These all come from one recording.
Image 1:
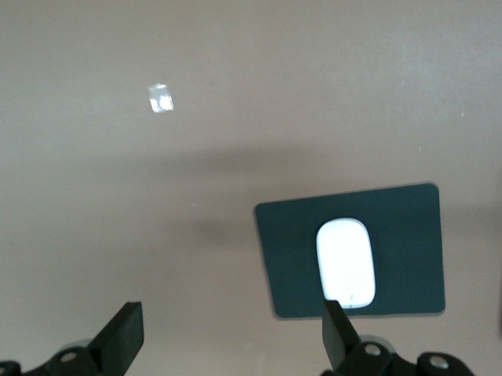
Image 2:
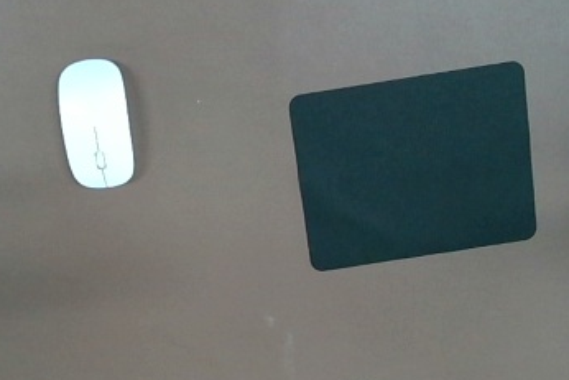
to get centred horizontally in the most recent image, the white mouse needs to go right.
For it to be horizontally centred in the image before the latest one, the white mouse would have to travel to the left.
